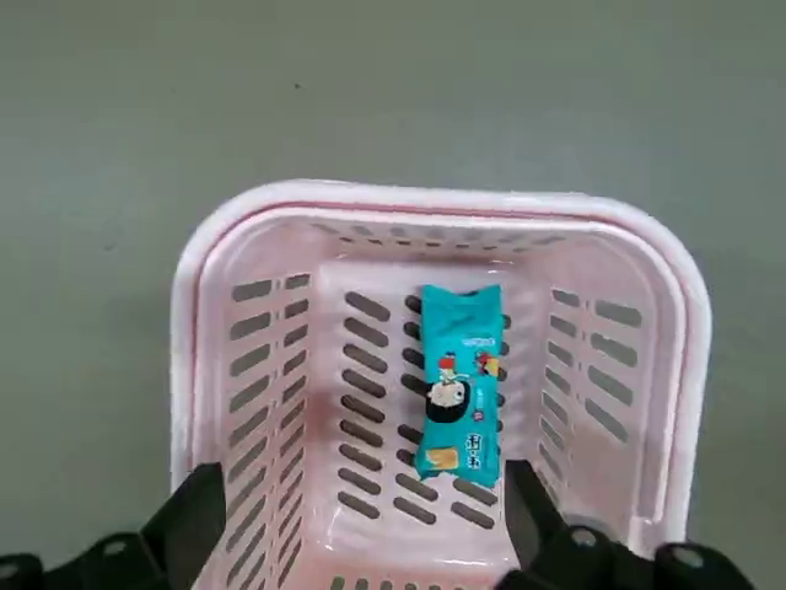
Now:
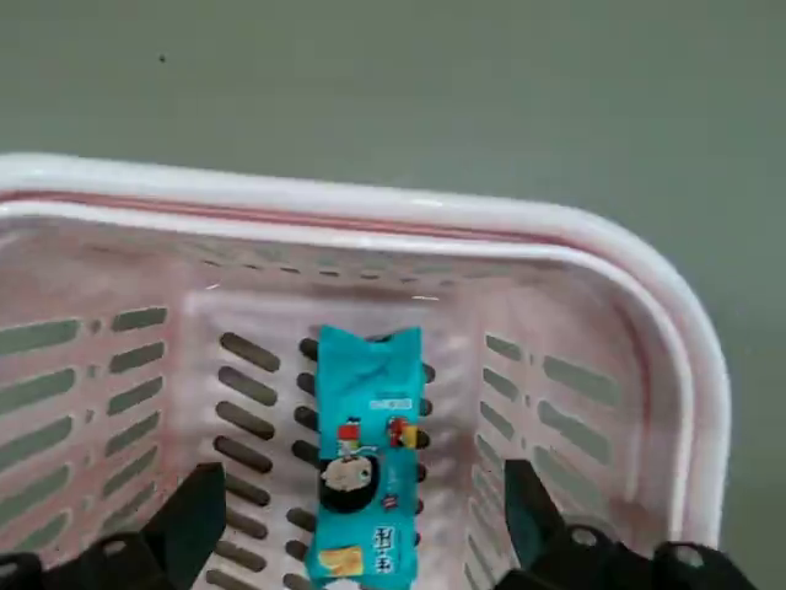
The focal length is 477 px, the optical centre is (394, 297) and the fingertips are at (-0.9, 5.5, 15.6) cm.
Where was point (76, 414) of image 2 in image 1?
[271, 342]
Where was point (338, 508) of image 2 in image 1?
[439, 419]
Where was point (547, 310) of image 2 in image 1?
[595, 267]
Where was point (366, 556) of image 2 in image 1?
[461, 455]
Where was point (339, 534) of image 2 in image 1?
[440, 438]
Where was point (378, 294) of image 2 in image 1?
[465, 259]
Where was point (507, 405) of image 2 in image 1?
[568, 340]
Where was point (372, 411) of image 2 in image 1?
[464, 347]
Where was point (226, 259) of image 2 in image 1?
[359, 237]
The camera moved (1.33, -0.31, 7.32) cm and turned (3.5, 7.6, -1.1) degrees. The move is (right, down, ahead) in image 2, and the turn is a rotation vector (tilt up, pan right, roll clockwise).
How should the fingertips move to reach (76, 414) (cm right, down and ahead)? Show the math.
In image 1: (271, 342)
Lens distortion: small
With the camera's turn undone = (271, 342) rotated by (-3.5, -7.6, 1.1) degrees = (198, 371)
Shift in x = 198 - 76 = 122 px
Pixels from centre = 198 - 394 = -196 px
Depth = (focal length * move right - pixels from centre * move ahead) / shift = (477 * 1.33 - (-196) * 7.32) / 122 = (634.41 - (-1434.72)) / 122 = 2069.13 / 122 = 17.0 cm
Right of the camera = (x - centre x) * depth / focal length = (76 - 394) * 17.0 / 477 = -11.3 cm
Down from the camera = (y - centre y) * depth / focal length = (414 - 297) * 17.0 / 477 = 4.2 cm
From the fingertips = (right, down, depth) - fingertips = (-11.3, 4.2, 17.0) - (-0.9, 5.5, 15.6) = (-10.4, -1.3, 1.4) cm
Between the fingers? no
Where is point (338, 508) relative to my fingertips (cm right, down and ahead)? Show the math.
In image 1: (439, 419)
Lens distortion: small
With the camera's turn undone = (439, 419) rotated by (-3.5, -7.6, 1.1) degrees = (373, 450)
Shift in y = 450 - 508 = -58 px
Pixels from centre = 450 - 297 = 153 px
Depth = (focal length * move down - pixels from centre * move ahead) / shift = (477 * (-0.31) - 153 * 7.32) / (-58) = (-147.87 - 1119.96) / (-58) = -1267.83 / (-58) = 21.9 cm
Right of the camera = (x - centre x) * depth / focal length = (338 - 394) * 21.9 / 477 = -2.6 cm
Down from the camera = (y - centre y) * depth / focal length = (508 - 297) * 21.9 / 477 = 9.7 cm
From the fingertips = (right, down, depth) - fingertips = (-2.6, 9.7, 21.9) - (-0.9, 5.5, 15.6) = (-1.7, 4.2, 6.3) cm
Between the fingers? no
